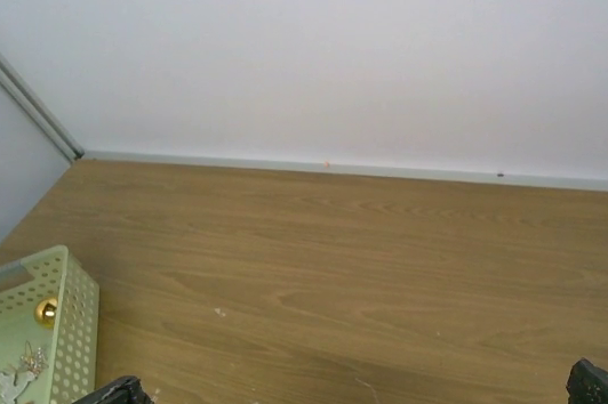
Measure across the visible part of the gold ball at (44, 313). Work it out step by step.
Real span ~ 3.9 cm
Edges: (42, 326), (48, 298)
Span in pixels = sqrt((48 - 42)**2 + (326 - 298)**2) = 29 px
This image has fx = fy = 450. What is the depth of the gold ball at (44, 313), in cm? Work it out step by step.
Depth = focal length * real span / span in pixels = 450 * 3.9 / 29 = 60.5 cm
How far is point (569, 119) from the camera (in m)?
0.548
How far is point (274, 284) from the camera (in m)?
0.580
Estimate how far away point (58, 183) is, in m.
0.816
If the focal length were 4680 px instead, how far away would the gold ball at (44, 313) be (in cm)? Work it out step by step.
Depth = focal length * real span / span in pixels = 4680 * 3.9 / 29 = 629.4 cm
